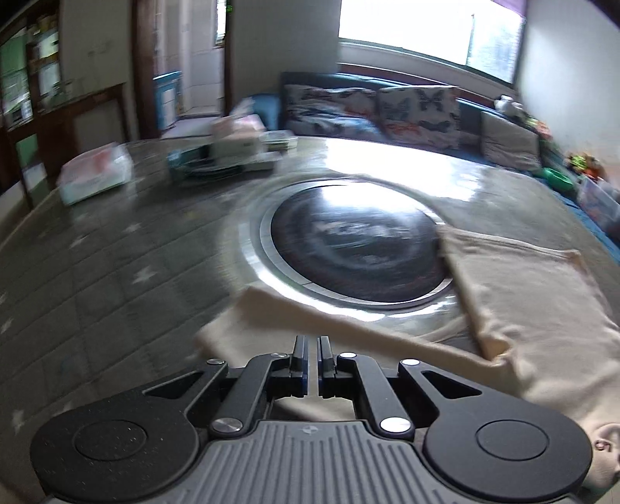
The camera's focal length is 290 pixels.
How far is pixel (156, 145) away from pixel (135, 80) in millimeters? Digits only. 1939
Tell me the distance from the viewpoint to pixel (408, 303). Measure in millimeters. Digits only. 253
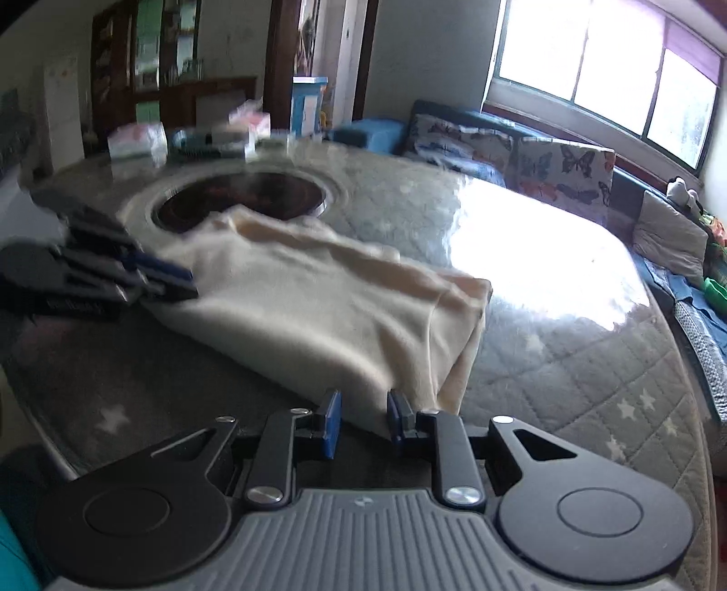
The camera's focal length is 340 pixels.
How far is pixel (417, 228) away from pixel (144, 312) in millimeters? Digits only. 299
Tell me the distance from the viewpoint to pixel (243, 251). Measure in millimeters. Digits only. 263
